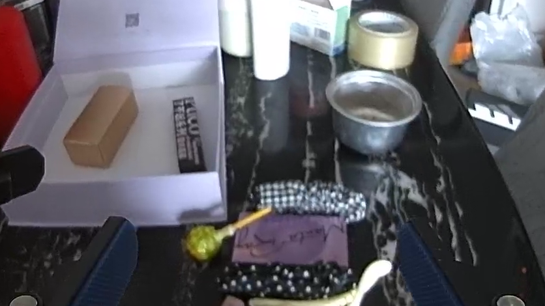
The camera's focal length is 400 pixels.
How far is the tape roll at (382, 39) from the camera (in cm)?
56.8
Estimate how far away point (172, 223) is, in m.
0.341
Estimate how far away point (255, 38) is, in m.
0.506
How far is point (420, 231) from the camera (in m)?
0.104
